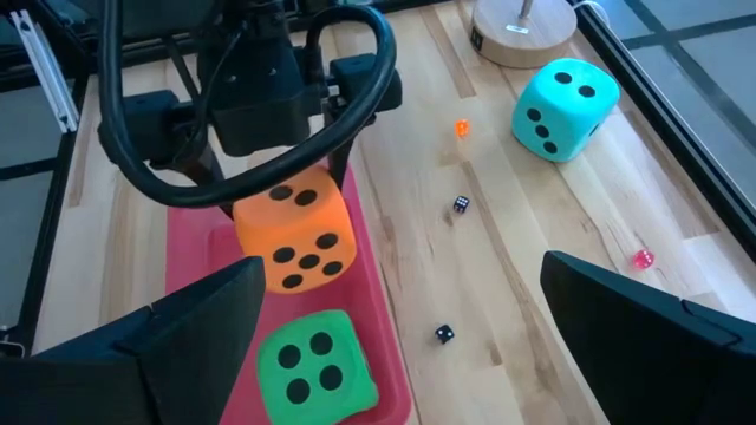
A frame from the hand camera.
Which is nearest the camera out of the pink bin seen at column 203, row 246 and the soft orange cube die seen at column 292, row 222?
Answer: The soft orange cube die
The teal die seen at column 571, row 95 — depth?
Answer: 393mm
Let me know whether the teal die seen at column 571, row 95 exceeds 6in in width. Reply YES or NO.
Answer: NO
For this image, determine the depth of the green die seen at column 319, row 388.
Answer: 277mm
